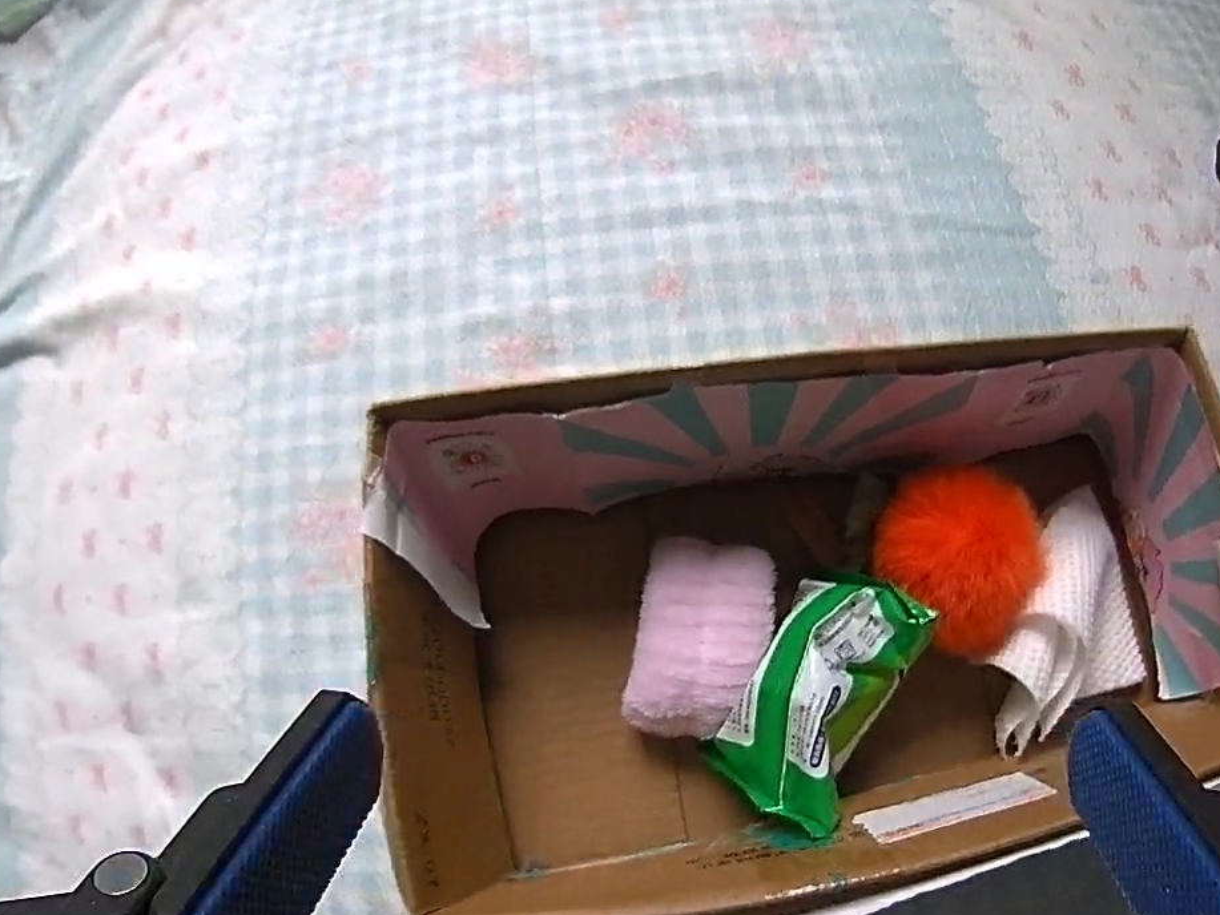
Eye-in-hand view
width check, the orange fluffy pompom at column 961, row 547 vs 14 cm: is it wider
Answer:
Nope
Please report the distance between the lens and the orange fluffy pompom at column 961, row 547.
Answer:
29.6 cm
